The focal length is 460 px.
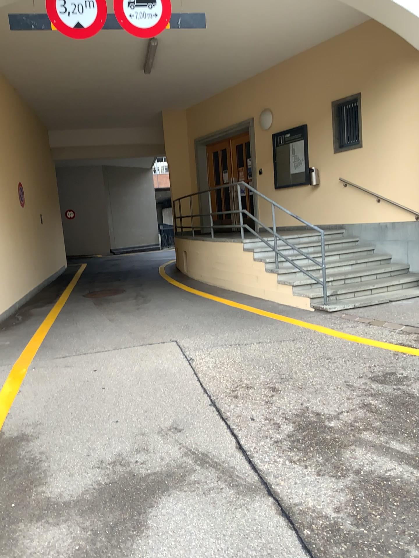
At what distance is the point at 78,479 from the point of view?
2.78 metres

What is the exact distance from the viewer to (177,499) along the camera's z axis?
253 centimetres

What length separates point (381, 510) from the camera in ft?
7.59

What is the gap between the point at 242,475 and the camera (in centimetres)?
269

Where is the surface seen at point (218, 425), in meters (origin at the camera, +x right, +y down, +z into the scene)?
(0.07, 1.08, 3.30)

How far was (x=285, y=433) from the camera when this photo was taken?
3.10m

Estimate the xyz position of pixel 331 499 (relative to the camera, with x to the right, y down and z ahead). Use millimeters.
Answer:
(644, 1185, 2428)

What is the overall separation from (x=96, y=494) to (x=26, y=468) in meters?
0.61

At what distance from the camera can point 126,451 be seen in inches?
120

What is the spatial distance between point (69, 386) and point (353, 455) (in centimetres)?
254

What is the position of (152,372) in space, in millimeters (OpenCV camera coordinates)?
(-529, 947, 4398)

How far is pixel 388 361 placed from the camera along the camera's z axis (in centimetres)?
428

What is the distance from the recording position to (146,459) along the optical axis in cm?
293

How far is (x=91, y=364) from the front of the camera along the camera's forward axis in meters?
4.72

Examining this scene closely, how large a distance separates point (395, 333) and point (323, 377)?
4.63 ft
